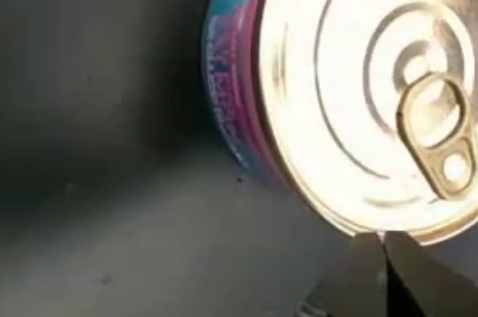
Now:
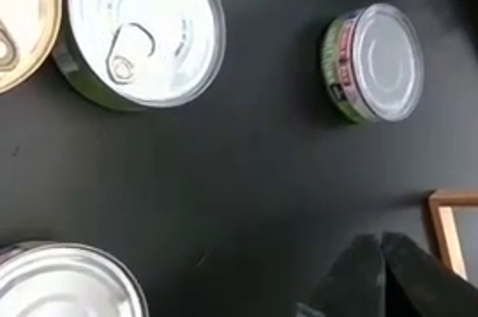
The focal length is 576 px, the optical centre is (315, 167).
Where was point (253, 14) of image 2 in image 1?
out of view
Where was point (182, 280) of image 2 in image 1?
out of view
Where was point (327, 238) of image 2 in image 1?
out of view
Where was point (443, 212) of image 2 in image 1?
out of view
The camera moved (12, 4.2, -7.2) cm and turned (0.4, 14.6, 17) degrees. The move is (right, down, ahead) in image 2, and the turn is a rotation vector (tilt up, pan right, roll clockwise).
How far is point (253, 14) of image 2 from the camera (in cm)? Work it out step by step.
Match in image 1: out of view, so can't triangulate
Depth by eye ≈ 37.3 cm
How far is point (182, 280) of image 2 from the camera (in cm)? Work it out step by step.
Match in image 1: out of view, so can't triangulate
Depth by eye ≈ 32.6 cm
